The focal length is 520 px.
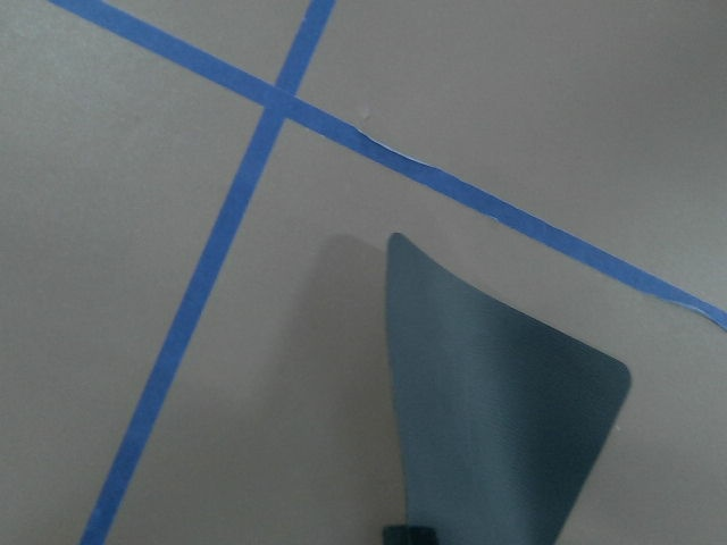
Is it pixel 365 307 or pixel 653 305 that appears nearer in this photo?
pixel 365 307

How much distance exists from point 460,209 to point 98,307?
17.2 centimetres

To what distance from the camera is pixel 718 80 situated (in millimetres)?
271

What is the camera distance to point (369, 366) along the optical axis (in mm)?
252

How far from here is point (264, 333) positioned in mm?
244

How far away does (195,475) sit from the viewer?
0.244 metres

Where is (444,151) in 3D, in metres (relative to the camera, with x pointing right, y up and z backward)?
(0.039, 0.057, -0.250)

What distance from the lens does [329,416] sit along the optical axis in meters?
0.251

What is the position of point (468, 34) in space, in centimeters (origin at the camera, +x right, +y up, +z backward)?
(5.0, 11.2, -24.9)

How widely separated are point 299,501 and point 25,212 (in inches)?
7.09

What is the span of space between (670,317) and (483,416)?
0.403 feet

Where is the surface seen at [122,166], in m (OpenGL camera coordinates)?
(-0.106, 0.046, -0.229)

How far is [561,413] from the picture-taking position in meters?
0.252

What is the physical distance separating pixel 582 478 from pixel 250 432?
0.534 feet

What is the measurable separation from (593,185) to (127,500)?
10.63 inches

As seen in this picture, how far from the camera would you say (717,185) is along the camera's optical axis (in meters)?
0.274

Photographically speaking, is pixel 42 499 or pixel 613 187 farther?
pixel 613 187

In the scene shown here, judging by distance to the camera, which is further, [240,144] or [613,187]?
[613,187]

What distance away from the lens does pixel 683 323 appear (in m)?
0.277

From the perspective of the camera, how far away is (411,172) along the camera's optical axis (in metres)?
0.248

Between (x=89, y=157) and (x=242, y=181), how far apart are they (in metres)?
0.066
